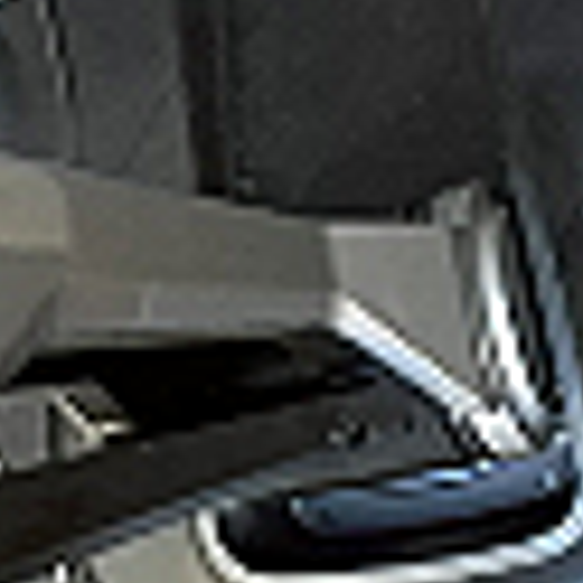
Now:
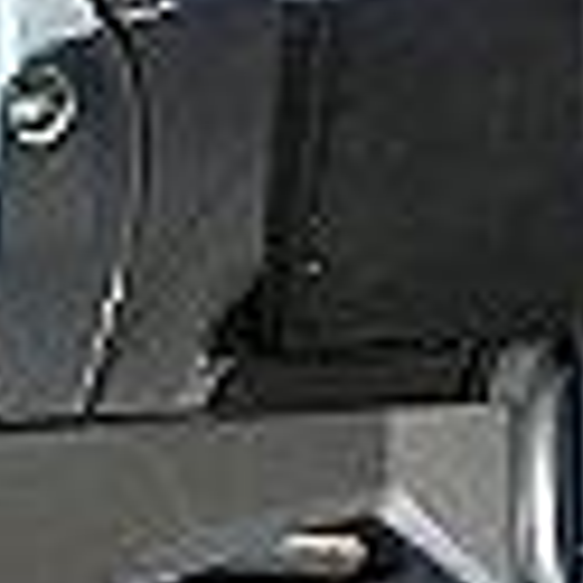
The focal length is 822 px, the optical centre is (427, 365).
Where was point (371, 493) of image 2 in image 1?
[320, 297]
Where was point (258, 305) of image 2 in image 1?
hidden
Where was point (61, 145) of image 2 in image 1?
out of view
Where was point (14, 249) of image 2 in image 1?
out of view
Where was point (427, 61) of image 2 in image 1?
out of view
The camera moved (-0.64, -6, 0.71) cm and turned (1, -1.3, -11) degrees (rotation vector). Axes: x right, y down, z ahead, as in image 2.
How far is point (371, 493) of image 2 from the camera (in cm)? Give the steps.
Match in image 1: (320, 297)
Lens distortion: small
Without the rotation = (320, 297) rotated by (-1, 1.3, 11) degrees = (352, 294)
Shift in y = 294 - 493 = -199 px
Pixels from centre = 294 - 365 = -71 px
Depth = (focal length · move down - pixels from centre · move ahead) / shift = (822 · (-6) - (-71) · 0.71) / (-199) = (-4932 - (-50.41)) / (-199) = -4881.59 / (-199) = 24.5 cm
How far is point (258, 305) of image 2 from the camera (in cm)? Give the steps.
Match in image 1: hidden, so can't triangulate
Depth by eye ≈ 48.0 cm
